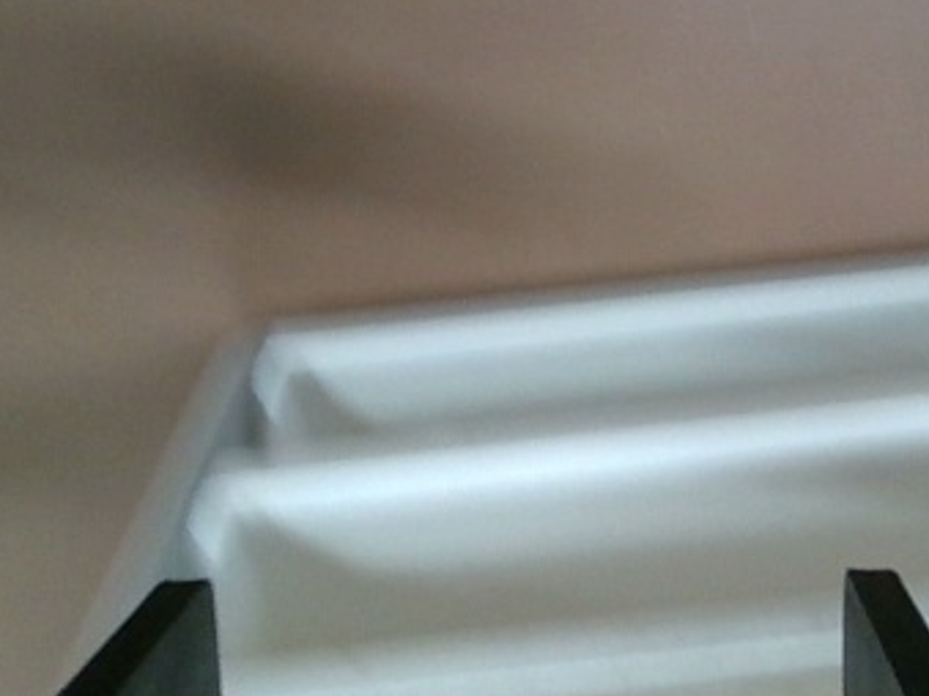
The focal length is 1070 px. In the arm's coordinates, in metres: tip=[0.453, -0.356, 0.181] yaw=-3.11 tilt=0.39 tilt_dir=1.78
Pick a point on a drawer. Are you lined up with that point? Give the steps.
Drawer: pixel (760, 664)
Spot straight below the gripper: (523, 124)
Error right in the picture ≈ 0.045 m
Error up in the picture ≈ -0.061 m
Picture right, in the arm's axes = (cos(yaw), sin(yaw)) = (cos(-3.11), sin(-3.11)) = (-1.000, -0.032)
Picture up, in the arm's axes = (-sin(yaw), cos(yaw)) = (0.032, -1.000)
Move = error right × picture right + error up × picture up = 0.045 × (-1.000, -0.032) + (-0.061) × (0.032, -1.000) = (-0.047, 0.060) m
Goal = tip + move = (0.453, -0.356) + (-0.047, 0.060) = (0.406, -0.296) m
Distance to move = √((-0.047)² + 0.060²) = 0.076 m
Lined up (within 0.02 m)? 0.076 ≥ 0.02, so no
